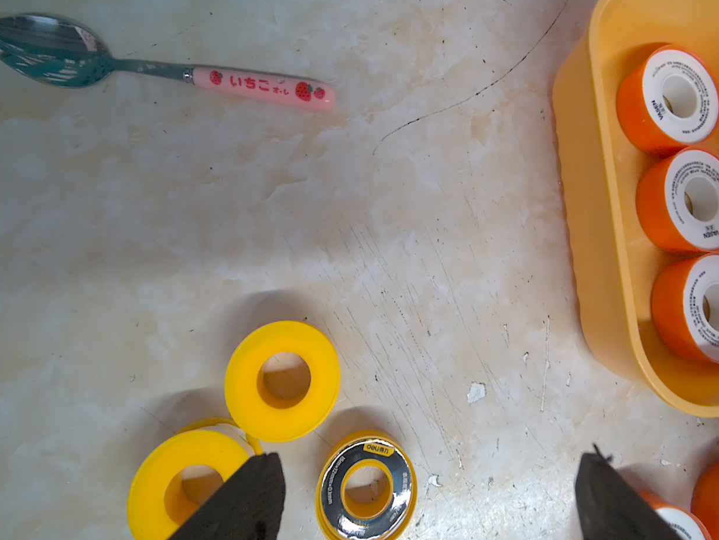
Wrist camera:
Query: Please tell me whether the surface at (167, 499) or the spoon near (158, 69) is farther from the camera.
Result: spoon near (158, 69)
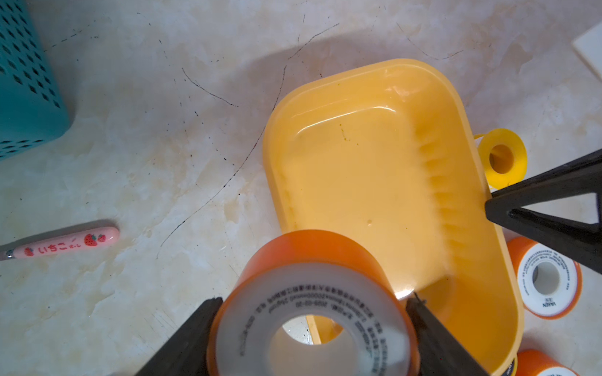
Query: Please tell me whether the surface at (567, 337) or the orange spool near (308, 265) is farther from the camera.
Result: surface at (567, 337)
